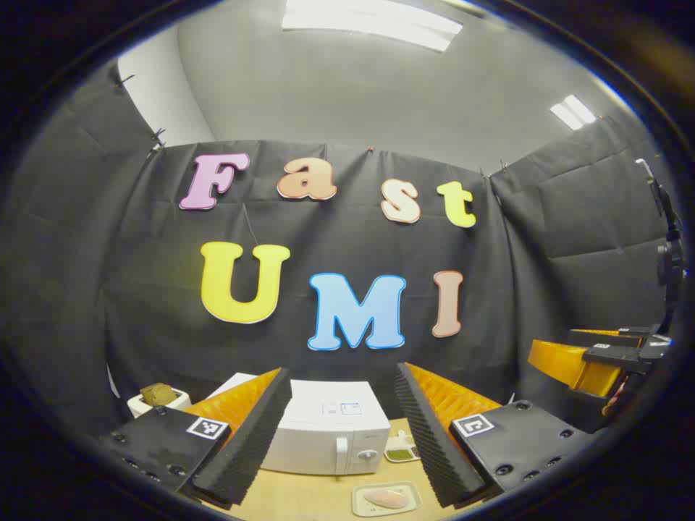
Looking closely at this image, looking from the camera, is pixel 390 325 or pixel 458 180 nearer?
pixel 390 325

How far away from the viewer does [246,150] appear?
97.7cm

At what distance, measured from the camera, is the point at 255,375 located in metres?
0.70

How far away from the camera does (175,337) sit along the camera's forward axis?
0.65 m

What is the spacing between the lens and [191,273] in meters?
0.74

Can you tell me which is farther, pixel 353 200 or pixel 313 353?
pixel 353 200

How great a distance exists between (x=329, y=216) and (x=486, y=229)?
854 millimetres

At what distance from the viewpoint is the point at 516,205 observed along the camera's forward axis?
3.283 ft

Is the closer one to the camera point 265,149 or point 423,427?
point 423,427

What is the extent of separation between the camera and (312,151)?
105.0 cm

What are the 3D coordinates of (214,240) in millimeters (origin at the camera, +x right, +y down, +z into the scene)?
(-530, -93, 814)

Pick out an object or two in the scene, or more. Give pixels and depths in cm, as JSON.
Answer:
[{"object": "white microwave oven", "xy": [327, 427], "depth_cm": 37.4}]

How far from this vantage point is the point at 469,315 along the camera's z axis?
3.112 feet

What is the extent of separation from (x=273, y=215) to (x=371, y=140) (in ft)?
6.08

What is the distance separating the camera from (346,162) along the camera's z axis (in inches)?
41.21

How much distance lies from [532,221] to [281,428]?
4.464ft

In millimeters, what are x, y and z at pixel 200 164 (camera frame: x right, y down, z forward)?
(-730, -551, 889)

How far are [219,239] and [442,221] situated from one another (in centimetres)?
101.1
